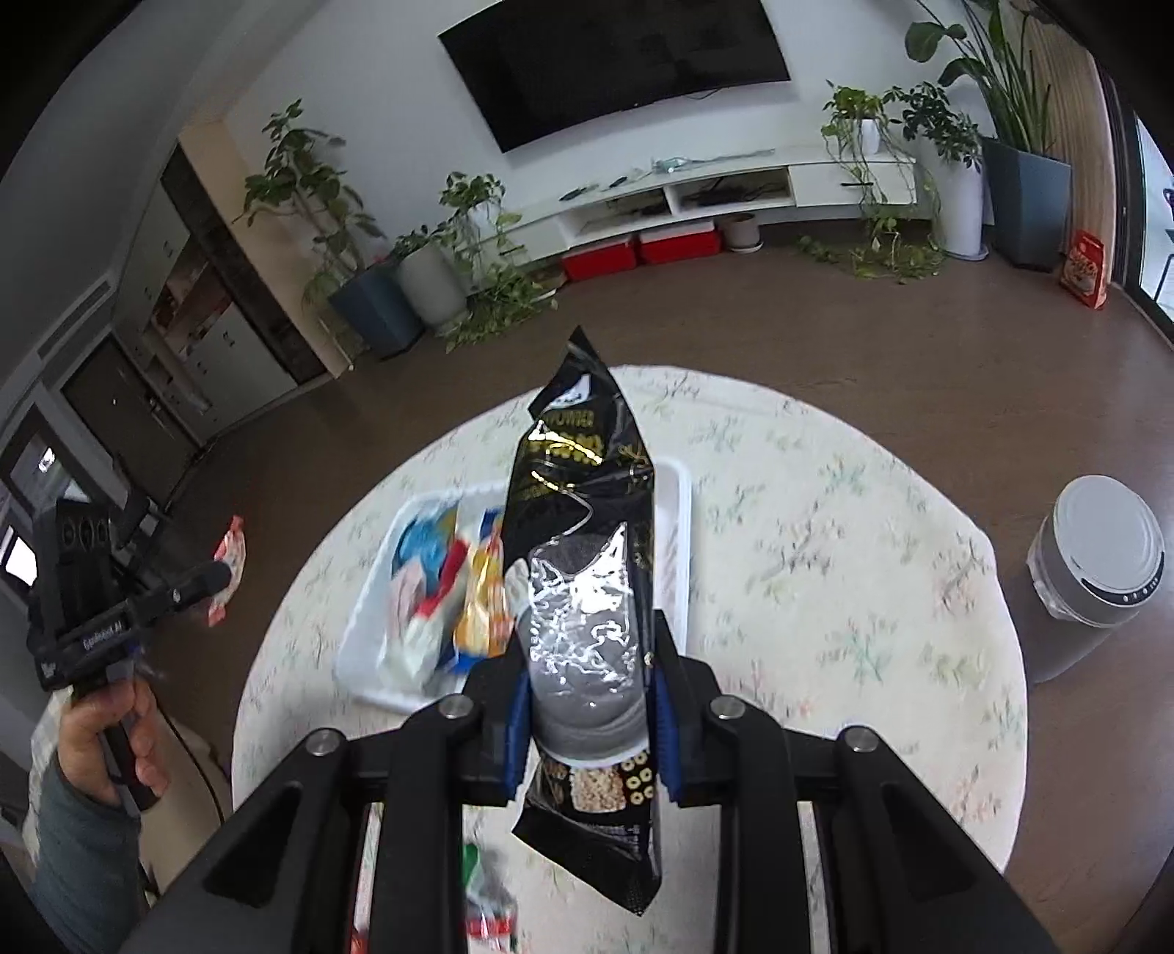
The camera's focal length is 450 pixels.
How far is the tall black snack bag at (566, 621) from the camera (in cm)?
10.8
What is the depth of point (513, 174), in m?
1.787
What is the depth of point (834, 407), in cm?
98.7
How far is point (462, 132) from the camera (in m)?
1.599
